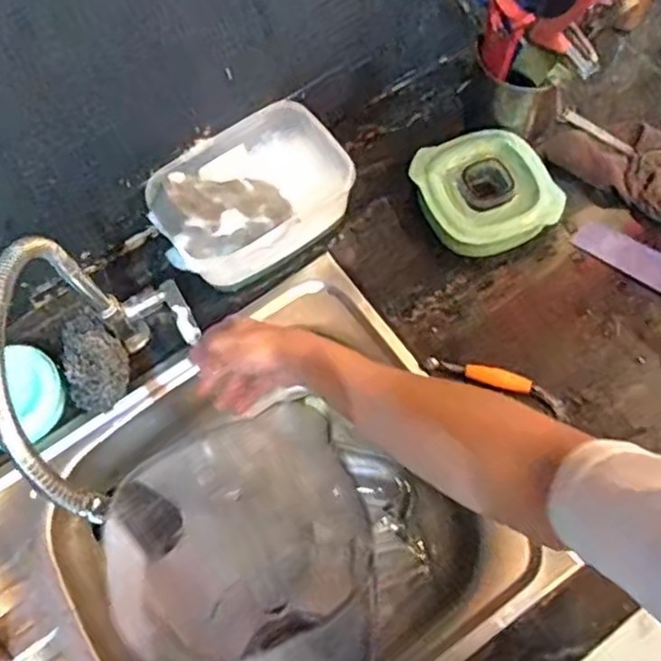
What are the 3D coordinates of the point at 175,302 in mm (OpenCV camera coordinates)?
(-157, -28, 676)

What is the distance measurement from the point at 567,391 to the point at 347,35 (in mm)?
438

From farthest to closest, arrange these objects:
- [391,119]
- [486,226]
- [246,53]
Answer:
1. [391,119]
2. [486,226]
3. [246,53]

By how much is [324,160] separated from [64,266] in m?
0.31

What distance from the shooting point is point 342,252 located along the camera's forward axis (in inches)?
29.60

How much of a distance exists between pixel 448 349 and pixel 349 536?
0.22 metres

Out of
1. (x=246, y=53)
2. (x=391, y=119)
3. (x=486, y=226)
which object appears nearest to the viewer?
(x=246, y=53)

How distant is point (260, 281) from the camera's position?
2.436ft

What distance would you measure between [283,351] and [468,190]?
30.8cm

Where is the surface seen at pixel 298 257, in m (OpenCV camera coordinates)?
(-0.036, -0.081, 0.743)

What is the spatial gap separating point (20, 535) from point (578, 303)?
0.60 m

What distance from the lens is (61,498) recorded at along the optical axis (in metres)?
0.42

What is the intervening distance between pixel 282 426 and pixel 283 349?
0.554 ft

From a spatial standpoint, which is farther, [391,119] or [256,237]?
[391,119]

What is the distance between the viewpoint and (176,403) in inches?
27.56

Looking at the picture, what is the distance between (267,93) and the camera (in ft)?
2.29

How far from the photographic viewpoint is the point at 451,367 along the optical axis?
682mm

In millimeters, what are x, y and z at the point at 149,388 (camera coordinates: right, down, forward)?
(-189, 61, 699)

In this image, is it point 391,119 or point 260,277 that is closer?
point 260,277

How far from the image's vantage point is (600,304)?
2.316 ft

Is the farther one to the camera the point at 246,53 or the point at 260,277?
the point at 260,277

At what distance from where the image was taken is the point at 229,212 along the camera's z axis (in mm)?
676

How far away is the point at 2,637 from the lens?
23.96 inches
